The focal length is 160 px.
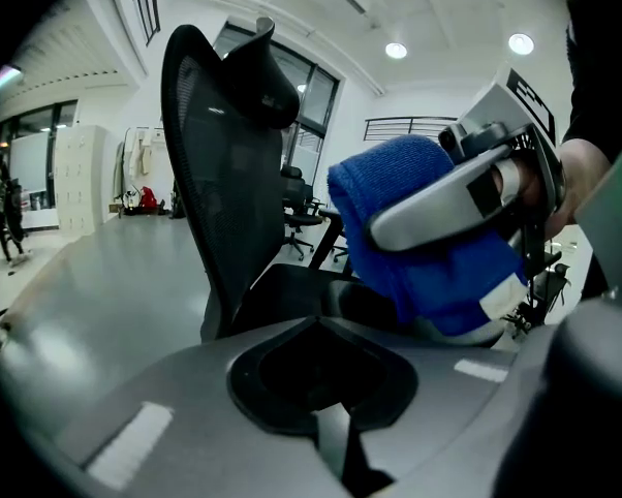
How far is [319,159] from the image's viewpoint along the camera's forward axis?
164.05 inches

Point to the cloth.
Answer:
(438,280)

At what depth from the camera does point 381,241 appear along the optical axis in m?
0.083

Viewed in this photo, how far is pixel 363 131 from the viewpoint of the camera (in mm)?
4182

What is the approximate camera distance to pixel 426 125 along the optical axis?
274.2 cm

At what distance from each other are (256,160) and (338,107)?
16.114 feet

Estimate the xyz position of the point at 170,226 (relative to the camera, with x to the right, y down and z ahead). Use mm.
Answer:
(-2110, -317, 1892)

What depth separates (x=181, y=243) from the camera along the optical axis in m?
1.594

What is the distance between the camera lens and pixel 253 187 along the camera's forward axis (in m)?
0.329

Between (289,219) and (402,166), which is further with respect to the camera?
(289,219)

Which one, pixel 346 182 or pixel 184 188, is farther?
pixel 184 188

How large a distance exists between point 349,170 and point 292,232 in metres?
2.029

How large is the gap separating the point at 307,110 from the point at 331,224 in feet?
14.913

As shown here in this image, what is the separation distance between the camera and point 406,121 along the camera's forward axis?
3.099m

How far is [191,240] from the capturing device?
68.02 inches

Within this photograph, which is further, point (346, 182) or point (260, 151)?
point (260, 151)

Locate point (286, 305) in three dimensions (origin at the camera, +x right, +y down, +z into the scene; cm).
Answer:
(-7.9, 18.3, 48.8)
